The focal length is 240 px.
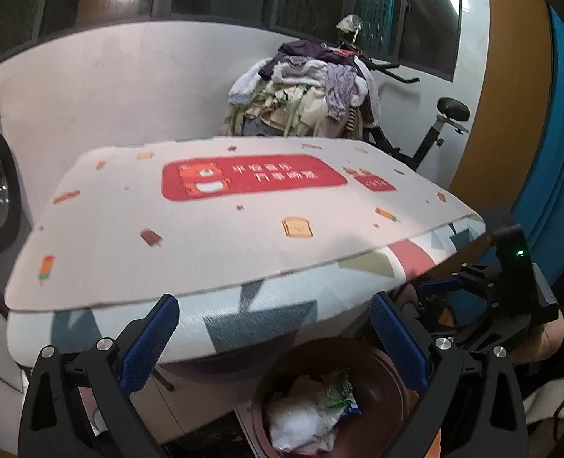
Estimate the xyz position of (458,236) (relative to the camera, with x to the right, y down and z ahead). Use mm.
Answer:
(375, 16, 402)

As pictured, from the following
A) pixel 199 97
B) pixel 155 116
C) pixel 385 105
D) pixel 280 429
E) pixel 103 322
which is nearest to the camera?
pixel 103 322

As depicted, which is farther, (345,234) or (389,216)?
(389,216)

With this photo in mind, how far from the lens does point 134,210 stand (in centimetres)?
31.2

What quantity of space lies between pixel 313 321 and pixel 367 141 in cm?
143.1

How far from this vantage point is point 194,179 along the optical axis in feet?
1.356

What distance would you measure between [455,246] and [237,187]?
43.8 centimetres

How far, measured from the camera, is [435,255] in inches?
13.66

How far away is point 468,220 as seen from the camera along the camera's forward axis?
462mm

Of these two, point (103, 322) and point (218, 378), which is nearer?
point (103, 322)

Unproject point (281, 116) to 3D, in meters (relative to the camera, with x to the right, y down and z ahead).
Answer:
(0.002, -0.488, 0.953)

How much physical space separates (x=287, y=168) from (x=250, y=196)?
157mm

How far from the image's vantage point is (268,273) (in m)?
0.264

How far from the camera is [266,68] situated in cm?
97.1

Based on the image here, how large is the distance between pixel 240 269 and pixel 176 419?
53.4cm

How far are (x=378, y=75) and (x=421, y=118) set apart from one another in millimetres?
456

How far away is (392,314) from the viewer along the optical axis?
0.092 meters

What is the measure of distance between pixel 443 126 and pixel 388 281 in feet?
4.610

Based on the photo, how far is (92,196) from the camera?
319mm

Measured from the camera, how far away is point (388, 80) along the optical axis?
1324 millimetres

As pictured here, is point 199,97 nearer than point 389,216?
No

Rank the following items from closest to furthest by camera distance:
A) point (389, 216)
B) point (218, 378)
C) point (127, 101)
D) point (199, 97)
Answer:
point (389, 216) → point (218, 378) → point (127, 101) → point (199, 97)

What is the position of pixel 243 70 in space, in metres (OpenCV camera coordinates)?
(-0.211, -0.911, 1.123)
